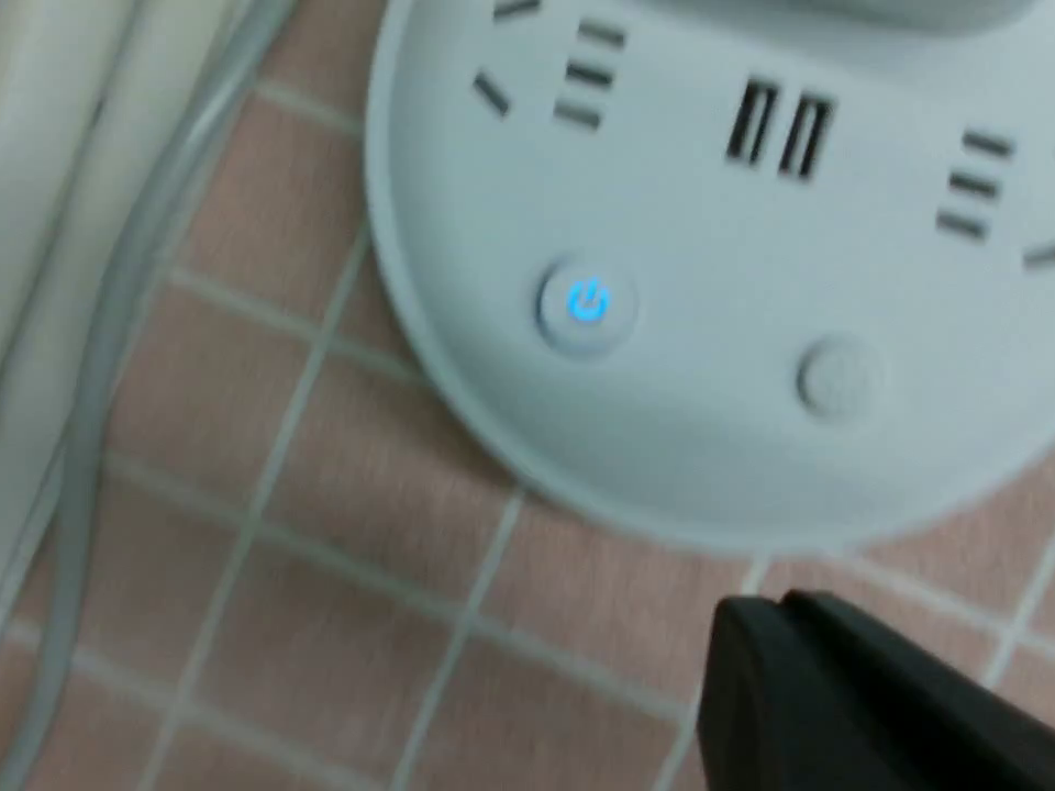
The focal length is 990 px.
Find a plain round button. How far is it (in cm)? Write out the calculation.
Location: (835, 375)
Endpoints: (800, 370), (881, 390)
Size in pixels = √((881 − 800)² + (390 − 370)²) = 83 px
Real size ≈ 1.4 cm
Depth = focal length × real size ÷ size in pixels = 990 × 1.4 ÷ 83 = 16.7 cm
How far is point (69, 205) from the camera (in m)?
0.195
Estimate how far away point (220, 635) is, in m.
0.205
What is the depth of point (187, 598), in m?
0.205
